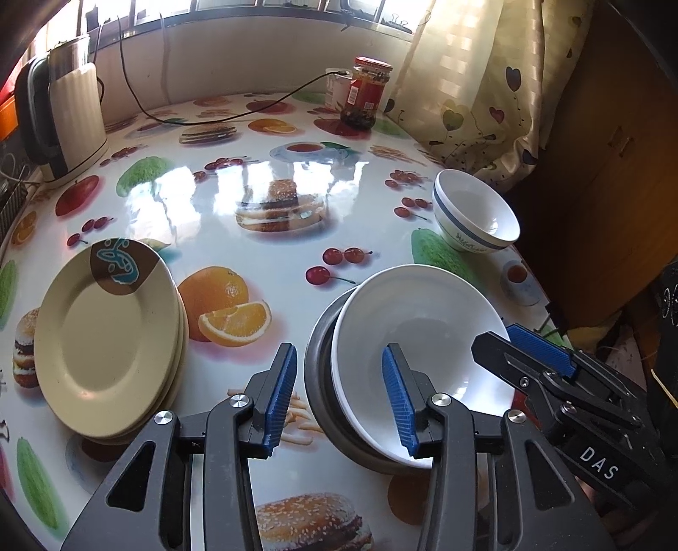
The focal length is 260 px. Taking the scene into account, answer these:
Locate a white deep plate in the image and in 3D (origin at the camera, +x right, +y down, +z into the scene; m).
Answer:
(423, 322), at (0.051, 0.023, 0.148)

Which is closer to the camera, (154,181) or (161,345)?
(161,345)

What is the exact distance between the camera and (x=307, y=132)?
36.4 cm

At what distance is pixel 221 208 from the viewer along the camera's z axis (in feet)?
0.775

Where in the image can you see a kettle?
(72, 115)

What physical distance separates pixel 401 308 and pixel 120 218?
0.291m

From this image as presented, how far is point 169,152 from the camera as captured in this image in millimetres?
278

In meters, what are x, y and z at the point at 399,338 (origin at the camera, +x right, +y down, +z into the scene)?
(0.036, 0.031, 0.144)

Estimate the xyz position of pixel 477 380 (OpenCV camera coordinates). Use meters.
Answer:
(0.084, 0.058, 0.133)

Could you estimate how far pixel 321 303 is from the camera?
8.02 inches

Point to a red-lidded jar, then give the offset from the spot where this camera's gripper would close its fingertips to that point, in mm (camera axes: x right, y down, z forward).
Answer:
(366, 93), offset (49, -354, 220)

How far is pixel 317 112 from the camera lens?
0.427 metres

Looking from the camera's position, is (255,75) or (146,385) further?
(255,75)

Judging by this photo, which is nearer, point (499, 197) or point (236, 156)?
point (499, 197)

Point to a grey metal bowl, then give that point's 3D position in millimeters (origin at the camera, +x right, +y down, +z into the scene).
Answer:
[316,382], at (-11, 52, 132)

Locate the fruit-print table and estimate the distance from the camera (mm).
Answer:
(263, 254), 217 mm

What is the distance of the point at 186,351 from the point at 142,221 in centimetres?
16.1

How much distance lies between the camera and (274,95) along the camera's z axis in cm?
45.8

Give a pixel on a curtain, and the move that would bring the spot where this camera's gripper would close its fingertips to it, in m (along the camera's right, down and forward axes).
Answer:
(478,85), offset (0.304, -0.462, 0.243)

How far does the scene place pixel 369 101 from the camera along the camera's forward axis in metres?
0.363

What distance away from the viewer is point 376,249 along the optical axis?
0.813ft

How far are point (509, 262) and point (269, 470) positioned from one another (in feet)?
1.148

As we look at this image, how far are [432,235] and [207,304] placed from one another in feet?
0.796
